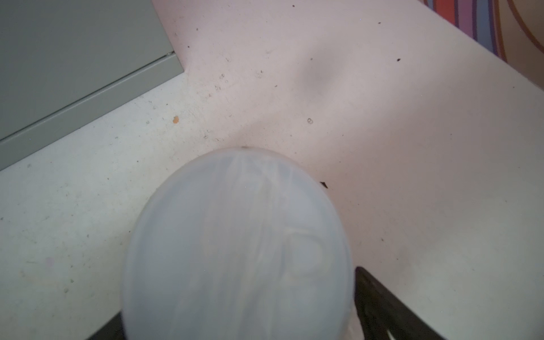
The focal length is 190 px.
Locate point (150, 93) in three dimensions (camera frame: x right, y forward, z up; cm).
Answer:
(-11.1, 19.2, 7.1)

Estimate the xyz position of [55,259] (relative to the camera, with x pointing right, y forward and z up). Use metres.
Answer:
(-0.153, 0.142, -0.063)

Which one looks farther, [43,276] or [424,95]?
[424,95]

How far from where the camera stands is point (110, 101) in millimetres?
178

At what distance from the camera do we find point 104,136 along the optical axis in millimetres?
177

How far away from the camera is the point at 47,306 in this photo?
0.132m

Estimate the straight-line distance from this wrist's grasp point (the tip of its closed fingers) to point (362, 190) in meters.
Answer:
0.109

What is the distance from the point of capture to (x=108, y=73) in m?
0.161

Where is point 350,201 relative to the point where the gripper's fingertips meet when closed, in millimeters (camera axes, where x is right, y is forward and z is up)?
(73, 58, 26)

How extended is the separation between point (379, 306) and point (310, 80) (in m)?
0.180

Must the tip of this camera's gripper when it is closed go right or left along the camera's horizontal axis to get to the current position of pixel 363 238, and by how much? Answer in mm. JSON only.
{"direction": "right", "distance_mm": 78}

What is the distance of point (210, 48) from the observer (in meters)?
0.210

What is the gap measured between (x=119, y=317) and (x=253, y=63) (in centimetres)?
20.9

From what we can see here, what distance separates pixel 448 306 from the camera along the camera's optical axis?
5.03 inches

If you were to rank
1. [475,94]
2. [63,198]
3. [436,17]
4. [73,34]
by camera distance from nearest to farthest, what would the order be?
[73,34] < [63,198] < [475,94] < [436,17]

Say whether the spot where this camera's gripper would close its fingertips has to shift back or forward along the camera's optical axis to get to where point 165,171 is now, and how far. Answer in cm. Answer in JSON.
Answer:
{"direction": "forward", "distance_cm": 6.9}

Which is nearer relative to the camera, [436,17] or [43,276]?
[43,276]

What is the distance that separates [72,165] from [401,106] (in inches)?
11.97

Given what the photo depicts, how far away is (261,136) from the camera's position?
173mm

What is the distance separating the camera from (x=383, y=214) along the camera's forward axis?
0.487ft

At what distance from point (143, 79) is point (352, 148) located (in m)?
0.203

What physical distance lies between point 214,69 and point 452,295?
263mm

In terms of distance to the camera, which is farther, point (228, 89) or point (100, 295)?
point (228, 89)

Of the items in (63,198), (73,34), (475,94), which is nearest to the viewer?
(73,34)

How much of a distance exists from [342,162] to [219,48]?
172 millimetres

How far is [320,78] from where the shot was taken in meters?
0.194

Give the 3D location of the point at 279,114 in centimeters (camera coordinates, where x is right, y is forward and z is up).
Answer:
(1.8, 18.1, 4.8)
